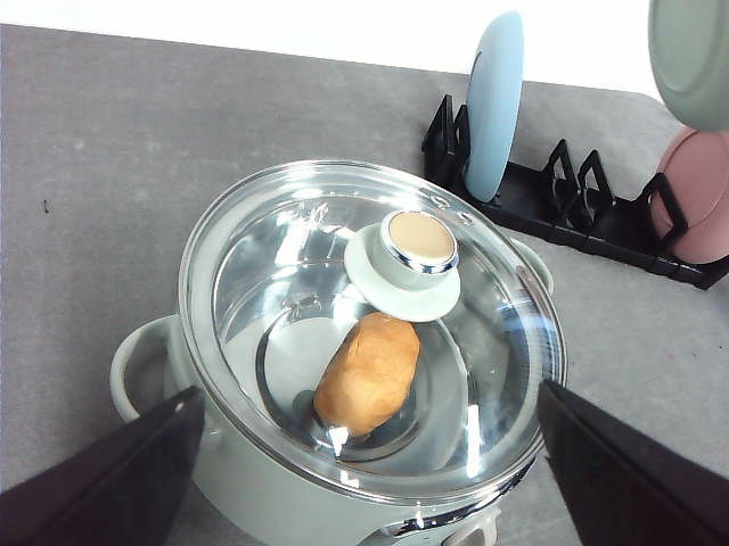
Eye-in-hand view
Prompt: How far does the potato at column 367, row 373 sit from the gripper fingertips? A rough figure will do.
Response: 20 cm.

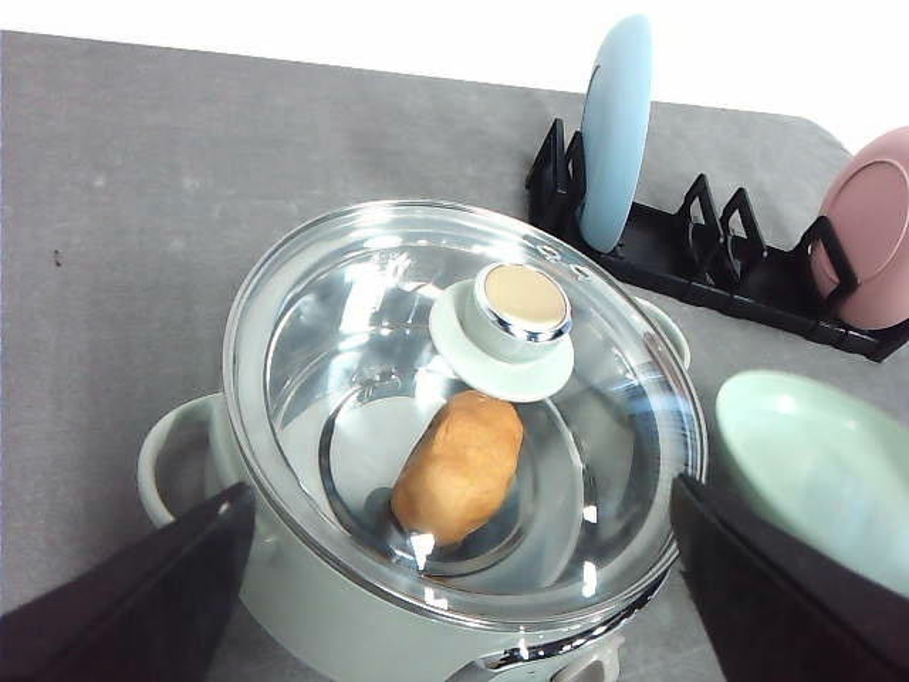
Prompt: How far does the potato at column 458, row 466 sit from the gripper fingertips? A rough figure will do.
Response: 20 cm.

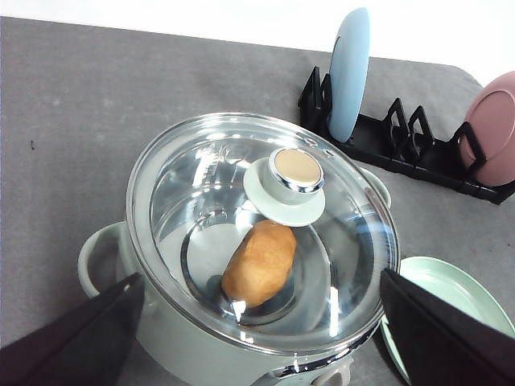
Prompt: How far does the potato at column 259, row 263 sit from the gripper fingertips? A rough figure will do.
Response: 21 cm.

